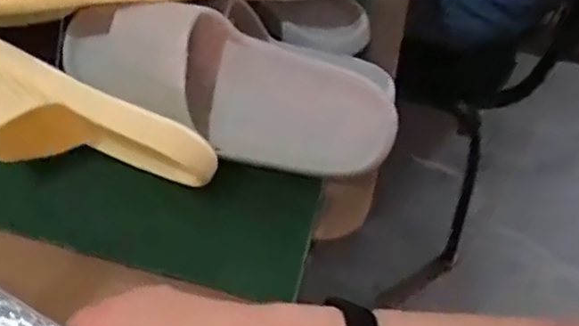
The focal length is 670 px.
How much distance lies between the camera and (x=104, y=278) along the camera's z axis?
1.690ft

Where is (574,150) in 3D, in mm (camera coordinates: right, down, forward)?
(659, -32, 1696)

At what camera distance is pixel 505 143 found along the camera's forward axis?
1.619 metres

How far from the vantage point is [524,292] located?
146.8cm

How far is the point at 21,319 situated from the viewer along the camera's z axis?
432 mm

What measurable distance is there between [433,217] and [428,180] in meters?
0.099

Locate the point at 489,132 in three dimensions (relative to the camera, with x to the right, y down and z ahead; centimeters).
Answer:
(43.9, -7.0, 158.6)

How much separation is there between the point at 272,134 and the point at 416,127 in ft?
3.362

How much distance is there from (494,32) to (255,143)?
70.8 cm

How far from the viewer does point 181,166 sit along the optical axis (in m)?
0.498

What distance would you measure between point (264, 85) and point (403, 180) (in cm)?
112.9

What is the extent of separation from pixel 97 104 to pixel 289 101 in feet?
0.533

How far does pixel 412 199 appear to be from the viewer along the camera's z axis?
65.43 inches

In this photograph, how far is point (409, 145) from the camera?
1593mm

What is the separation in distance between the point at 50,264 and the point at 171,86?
0.173m

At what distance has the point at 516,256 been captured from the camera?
4.977 feet

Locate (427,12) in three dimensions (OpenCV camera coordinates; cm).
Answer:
(21.5, -24.2, 111.4)

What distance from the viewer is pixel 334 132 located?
559mm
